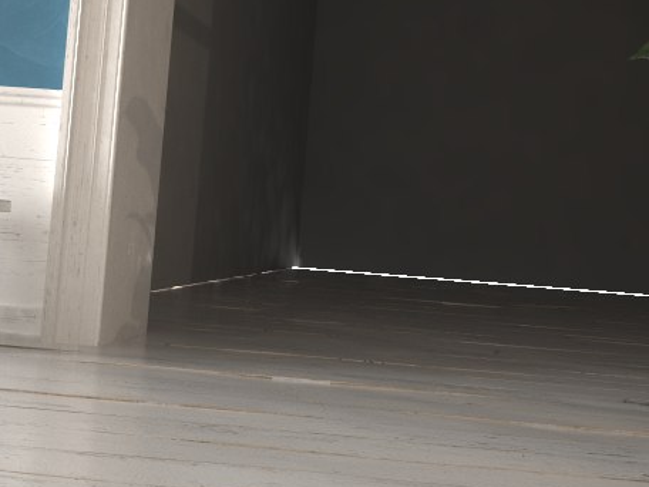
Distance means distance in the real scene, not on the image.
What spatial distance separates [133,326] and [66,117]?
602 mm

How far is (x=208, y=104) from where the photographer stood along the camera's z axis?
19.2 feet

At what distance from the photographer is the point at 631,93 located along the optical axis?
872 cm

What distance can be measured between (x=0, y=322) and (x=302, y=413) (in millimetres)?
1133

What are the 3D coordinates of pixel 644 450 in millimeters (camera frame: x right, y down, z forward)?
(517, 334, 2042)

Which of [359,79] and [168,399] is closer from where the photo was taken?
[168,399]

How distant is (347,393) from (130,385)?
1.38ft

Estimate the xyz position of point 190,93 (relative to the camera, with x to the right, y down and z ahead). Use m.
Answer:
(-0.59, -0.65, 5.48)

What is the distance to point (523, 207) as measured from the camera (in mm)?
8831

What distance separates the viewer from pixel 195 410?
2.14 m

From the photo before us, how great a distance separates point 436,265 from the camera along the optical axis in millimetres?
8909

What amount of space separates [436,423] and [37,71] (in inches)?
56.0

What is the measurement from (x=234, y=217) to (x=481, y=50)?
2978 millimetres

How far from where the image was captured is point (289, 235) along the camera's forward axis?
858cm

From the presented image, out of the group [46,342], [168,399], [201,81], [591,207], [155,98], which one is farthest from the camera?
[591,207]

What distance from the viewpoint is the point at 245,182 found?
689 centimetres

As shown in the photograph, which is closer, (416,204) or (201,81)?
(201,81)

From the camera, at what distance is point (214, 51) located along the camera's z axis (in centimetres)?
587

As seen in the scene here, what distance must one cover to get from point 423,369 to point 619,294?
5758mm

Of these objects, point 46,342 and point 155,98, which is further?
point 155,98

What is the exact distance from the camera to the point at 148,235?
3.35 m

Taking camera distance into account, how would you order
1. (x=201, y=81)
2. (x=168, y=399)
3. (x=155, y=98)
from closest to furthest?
(x=168, y=399) < (x=155, y=98) < (x=201, y=81)

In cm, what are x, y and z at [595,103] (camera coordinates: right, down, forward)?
(191, -99, 876)
